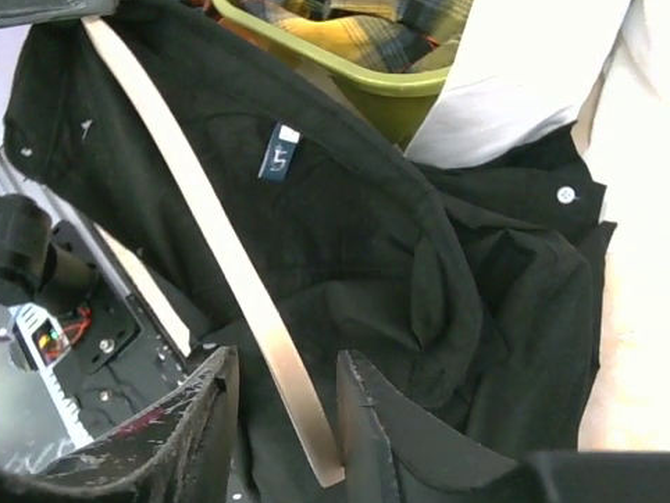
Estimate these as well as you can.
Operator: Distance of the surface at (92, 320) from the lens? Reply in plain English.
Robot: I'd estimate 54.8 centimeters.
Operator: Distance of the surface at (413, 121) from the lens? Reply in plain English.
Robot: I'd estimate 37.5 centimeters.
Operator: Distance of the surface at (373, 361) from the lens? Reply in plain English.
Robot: I'd estimate 34.8 centimeters.
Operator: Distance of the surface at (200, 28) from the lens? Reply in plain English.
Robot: I'd estimate 25.4 centimeters.
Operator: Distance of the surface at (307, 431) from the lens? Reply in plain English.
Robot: I'd estimate 13.0 centimeters.
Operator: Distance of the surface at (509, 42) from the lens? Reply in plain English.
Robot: I'd estimate 30.9 centimeters.
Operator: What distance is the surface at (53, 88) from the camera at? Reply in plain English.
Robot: 25.4 centimeters.
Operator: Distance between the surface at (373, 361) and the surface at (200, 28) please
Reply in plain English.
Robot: Approximately 21.6 centimeters.
